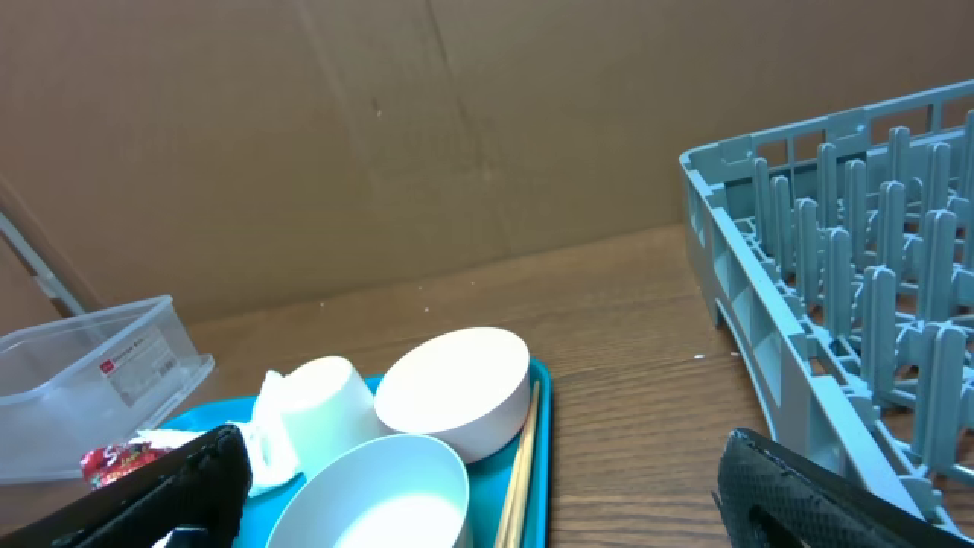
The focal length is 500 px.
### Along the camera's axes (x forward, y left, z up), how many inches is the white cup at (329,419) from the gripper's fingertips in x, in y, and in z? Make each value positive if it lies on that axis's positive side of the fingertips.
(9.2, 4.0, -2.5)

